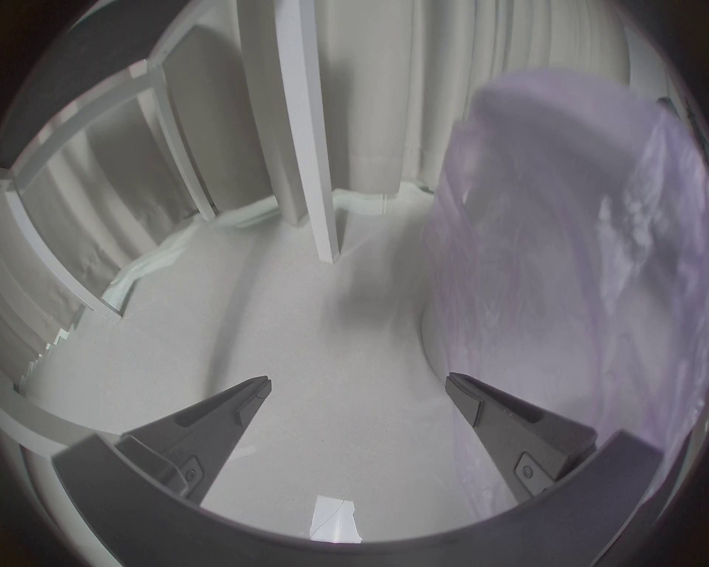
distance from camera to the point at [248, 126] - 10.4 in.
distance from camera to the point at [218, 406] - 2.1 in.
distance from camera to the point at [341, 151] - 13.1 in.
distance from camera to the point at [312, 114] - 5.4 in.
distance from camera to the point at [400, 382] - 7.9 in.
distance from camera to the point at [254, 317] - 10.2 in.
